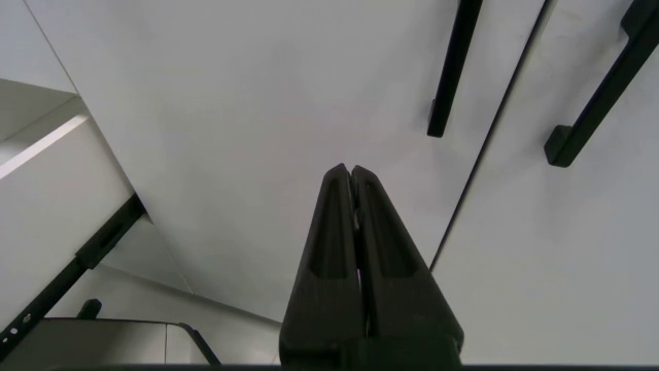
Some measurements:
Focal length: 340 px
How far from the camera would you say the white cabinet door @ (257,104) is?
11.2 inches
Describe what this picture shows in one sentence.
A tilted close view from a gripper camera shows dark gripper fingers in front of white panels with black handles, with more white surfaces and a black bar at the left.
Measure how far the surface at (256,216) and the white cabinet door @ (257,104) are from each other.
6.5 inches
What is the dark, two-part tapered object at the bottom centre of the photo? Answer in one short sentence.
It is the gripper, with its two fingers close together.
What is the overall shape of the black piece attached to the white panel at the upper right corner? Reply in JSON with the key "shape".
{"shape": "long straight bar"}
